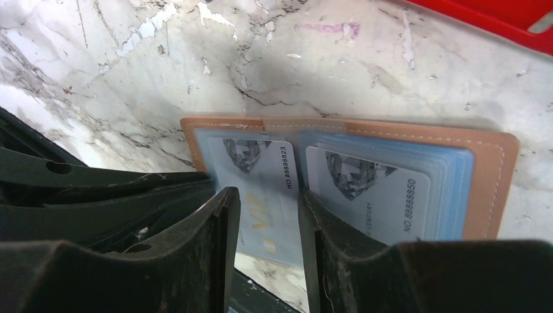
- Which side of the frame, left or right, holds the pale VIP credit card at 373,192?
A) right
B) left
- A
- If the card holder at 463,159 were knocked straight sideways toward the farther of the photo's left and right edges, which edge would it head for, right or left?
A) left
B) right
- A
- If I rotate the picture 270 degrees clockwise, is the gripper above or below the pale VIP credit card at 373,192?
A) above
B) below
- B
